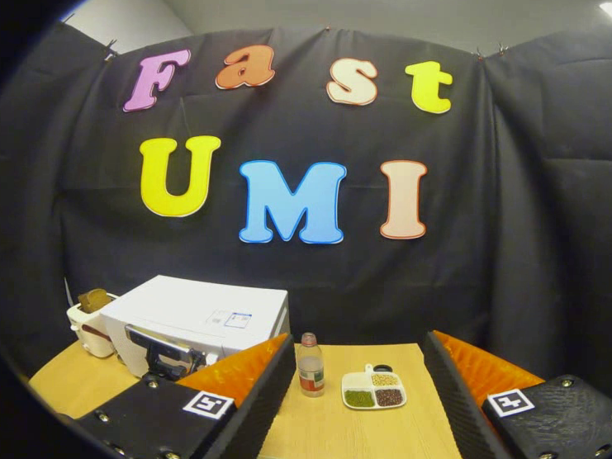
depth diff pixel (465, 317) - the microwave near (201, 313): 11.5 inches
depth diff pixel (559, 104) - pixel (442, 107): -13.9 inches
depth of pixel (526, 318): 22.8 inches
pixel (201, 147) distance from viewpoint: 32.4 inches
